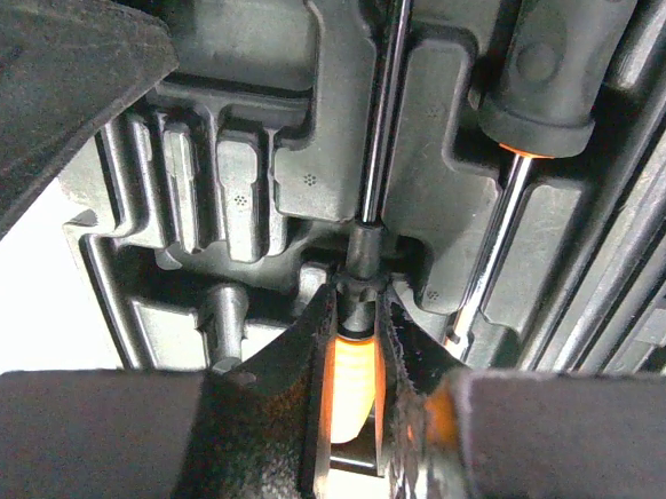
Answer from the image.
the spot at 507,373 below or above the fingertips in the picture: Below
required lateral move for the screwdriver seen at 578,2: Right
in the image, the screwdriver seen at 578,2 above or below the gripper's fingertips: Above
